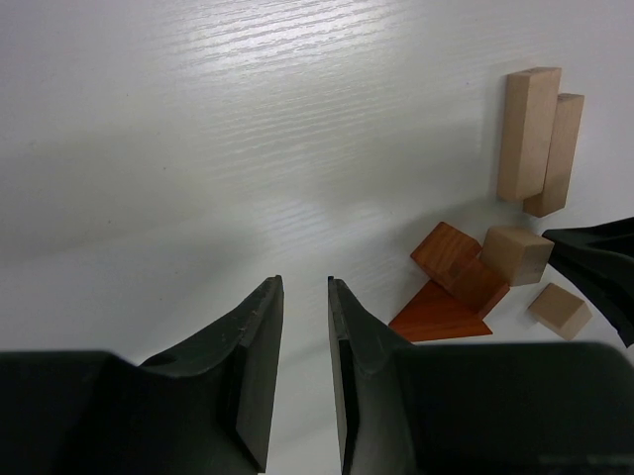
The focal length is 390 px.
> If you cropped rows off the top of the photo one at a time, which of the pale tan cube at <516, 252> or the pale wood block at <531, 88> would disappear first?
the pale wood block
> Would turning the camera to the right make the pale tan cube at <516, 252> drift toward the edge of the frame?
no
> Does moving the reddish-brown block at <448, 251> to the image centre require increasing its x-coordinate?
no
